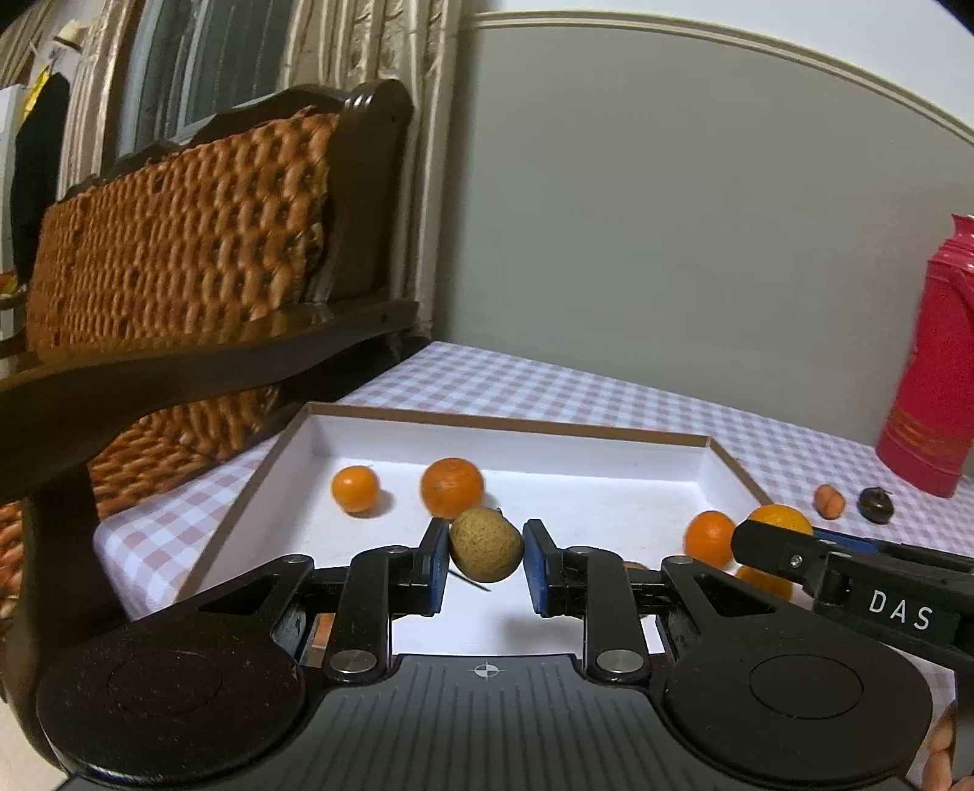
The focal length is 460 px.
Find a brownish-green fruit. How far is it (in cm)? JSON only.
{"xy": [485, 542], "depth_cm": 13.4}
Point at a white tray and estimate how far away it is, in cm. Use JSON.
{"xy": [620, 490], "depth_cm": 34.4}
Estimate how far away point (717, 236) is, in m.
0.526
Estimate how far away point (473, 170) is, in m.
0.621
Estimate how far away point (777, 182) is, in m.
0.462
